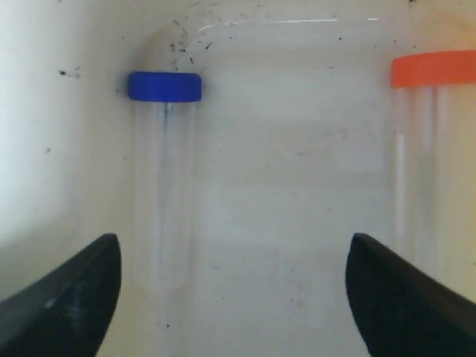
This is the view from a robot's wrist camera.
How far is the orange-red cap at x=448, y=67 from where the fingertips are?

roughly 118 mm

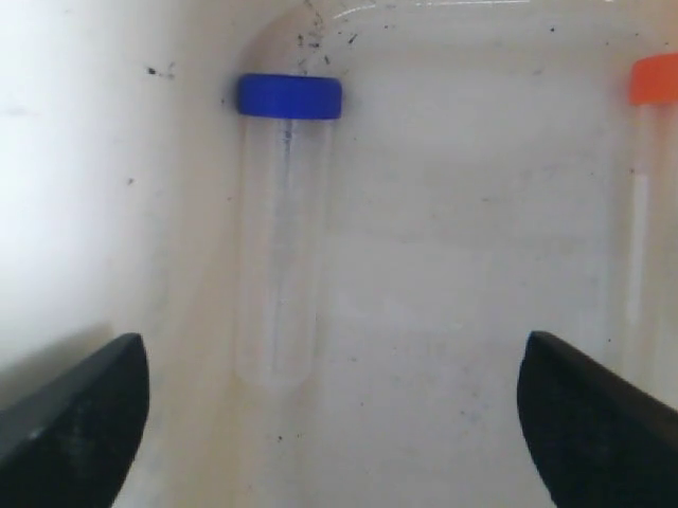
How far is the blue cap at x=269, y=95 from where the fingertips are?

roughly 92 mm

